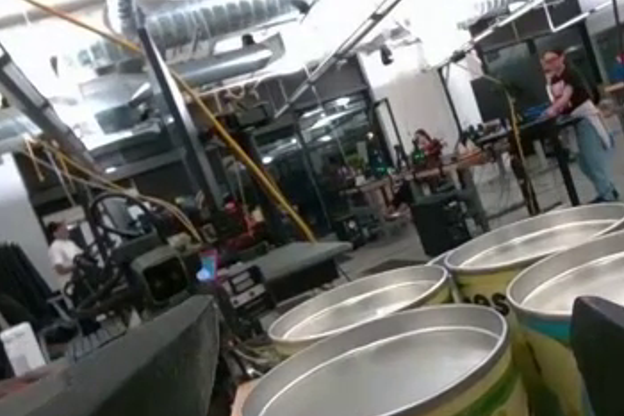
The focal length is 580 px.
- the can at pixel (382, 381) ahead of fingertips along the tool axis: 3 centimetres
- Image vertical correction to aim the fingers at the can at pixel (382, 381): down
